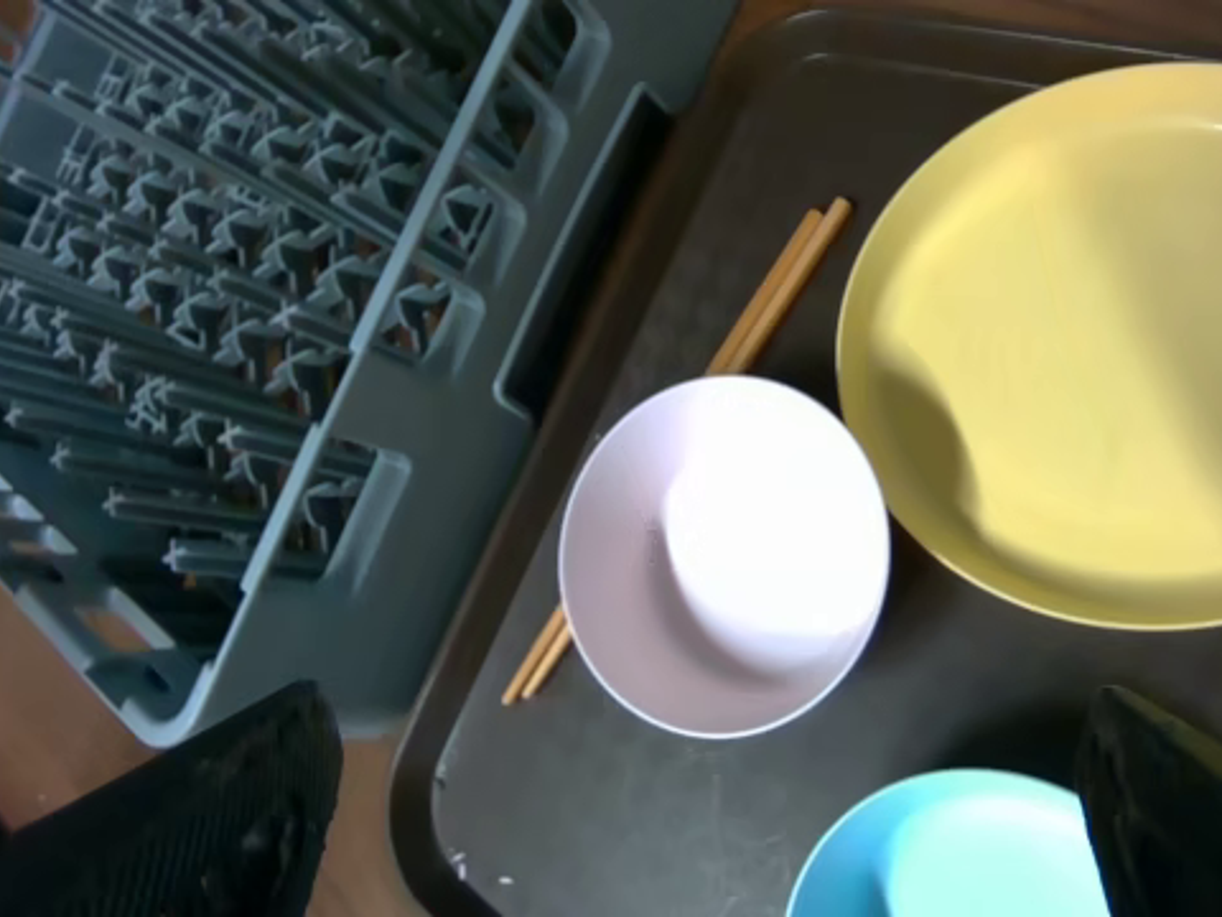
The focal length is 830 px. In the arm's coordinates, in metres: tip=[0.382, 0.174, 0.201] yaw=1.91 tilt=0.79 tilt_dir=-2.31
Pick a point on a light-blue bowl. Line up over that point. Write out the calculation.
Light-blue bowl: pixel (961, 854)
Where the gripper would land: (963, 699)
Gap right in the image ~ -0.004 m
Gap up in the image ~ -0.047 m
Image right, in the arm's axes = (cos(yaw), sin(yaw)) = (cos(1.91), sin(1.91)) = (-0.333, 0.943)
Image up, in the arm's axes = (-sin(yaw), cos(yaw)) = (-0.943, -0.333)
Move = gap right * image right + gap up * image up = -0.004 * (-0.333, 0.943) + (-0.047) * (-0.943, -0.333) = (0.046, 0.012) m
Goal = tip + move = (0.382, 0.174) + (0.046, 0.012) = (0.428, 0.186) m
Distance to move = sqrt(0.046**2 + 0.012**2) = 0.048 m
Lined up before moving (within 0.02 m)? 0.048 >= 0.02, so no
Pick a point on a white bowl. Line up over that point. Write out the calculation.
White bowl: pixel (726, 551)
Where the gripper would land: (963, 699)
Gap right in the image ~ -0.085 m
Gap up in the image ~ 0.053 m
Image right, in the arm's axes = (cos(yaw), sin(yaw)) = (cos(1.91), sin(1.91)) = (-0.333, 0.943)
Image up, in the arm's axes = (-sin(yaw), cos(yaw)) = (-0.943, -0.333)
Move = gap right * image right + gap up * image up = -0.085 * (-0.333, 0.943) + 0.053 * (-0.943, -0.333) = (-0.022, -0.098) m
Goal = tip + move = (0.382, 0.174) + (-0.022, -0.098) = (0.360, 0.076) m
Distance to move = sqrt((-0.022)**2 + (-0.098)**2) = 0.100 m
Lined up before moving (within 0.02 m)? 0.100 >= 0.02, so no
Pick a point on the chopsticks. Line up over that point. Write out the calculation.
Chopsticks: pixel (767, 291)
Where the gripper would land: (963, 699)
Gap right in the image ~ -0.066 m
Gap up in the image ~ 0.157 m
Image right, in the arm's axes = (cos(yaw), sin(yaw)) = (cos(1.91), sin(1.91)) = (-0.333, 0.943)
Image up, in the arm's axes = (-sin(yaw), cos(yaw)) = (-0.943, -0.333)
Move = gap right * image right + gap up * image up = -0.066 * (-0.333, 0.943) + 0.157 * (-0.943, -0.333) = (-0.126, -0.115) m
Goal = tip + move = (0.382, 0.174) + (-0.126, -0.115) = (0.256, 0.059) m
Distance to move = sqrt((-0.126)**2 + (-0.115)**2) = 0.171 m
Lined up before moving (within 0.02 m)? 0.171 >= 0.02, so no
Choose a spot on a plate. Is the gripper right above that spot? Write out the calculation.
Plate: pixel (1177, 332)
Where the gripper would land: (963, 699)
Gap right in the image ~ 0.076 m
Gap up in the image ~ 0.116 m
Image right, in the arm's axes = (cos(yaw), sin(yaw)) = (cos(1.91), sin(1.91)) = (-0.333, 0.943)
Image up, in the arm's axes = (-sin(yaw), cos(yaw)) = (-0.943, -0.333)
Move = gap right * image right + gap up * image up = 0.076 * (-0.333, 0.943) + 0.116 * (-0.943, -0.333) = (-0.135, 0.033) m
Goal = tip + move = (0.382, 0.174) + (-0.135, 0.033) = (0.247, 0.207) m
Distance to move = sqrt((-0.135)**2 + 0.033**2) = 0.139 m
Lined up (within 0.02 m)? 0.139 >= 0.02, so no
